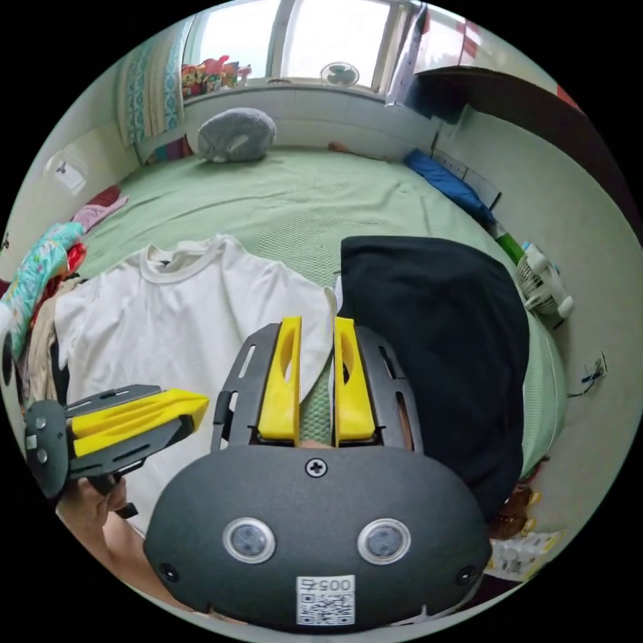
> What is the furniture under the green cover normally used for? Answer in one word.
Sleeping
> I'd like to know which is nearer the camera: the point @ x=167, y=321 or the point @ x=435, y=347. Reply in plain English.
The closer one is the point @ x=435, y=347.
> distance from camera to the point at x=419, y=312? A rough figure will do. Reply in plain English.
About 0.16m from the camera.
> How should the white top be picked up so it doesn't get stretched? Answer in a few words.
Gently, by both shoulders
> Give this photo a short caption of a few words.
Yellow-tipped grippers over clothes on a bed
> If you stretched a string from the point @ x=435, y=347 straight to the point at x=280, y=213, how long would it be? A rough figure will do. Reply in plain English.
Around 0.41m, point to point.
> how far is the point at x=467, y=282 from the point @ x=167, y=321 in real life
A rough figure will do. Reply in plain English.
About 0.41m, straight-line.
